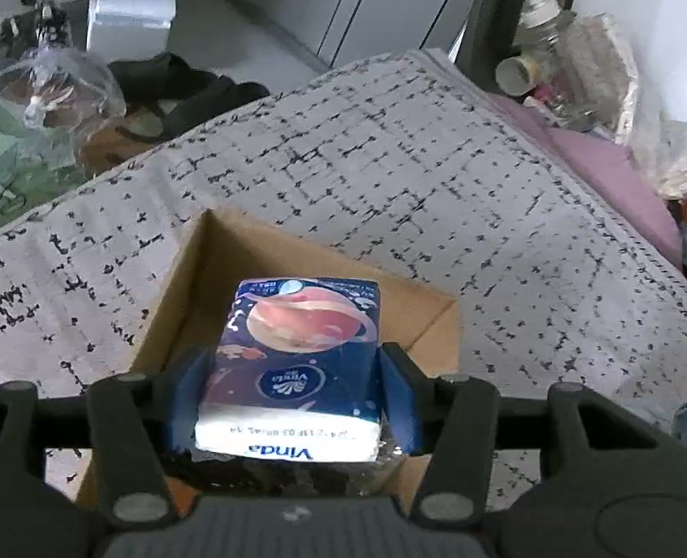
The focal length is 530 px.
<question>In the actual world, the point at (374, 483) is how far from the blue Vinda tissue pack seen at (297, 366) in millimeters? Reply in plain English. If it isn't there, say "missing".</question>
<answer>Straight line: 159mm.</answer>
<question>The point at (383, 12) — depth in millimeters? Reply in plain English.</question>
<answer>Around 1182mm.</answer>
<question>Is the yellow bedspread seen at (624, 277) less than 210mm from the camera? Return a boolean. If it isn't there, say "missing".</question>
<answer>missing</answer>
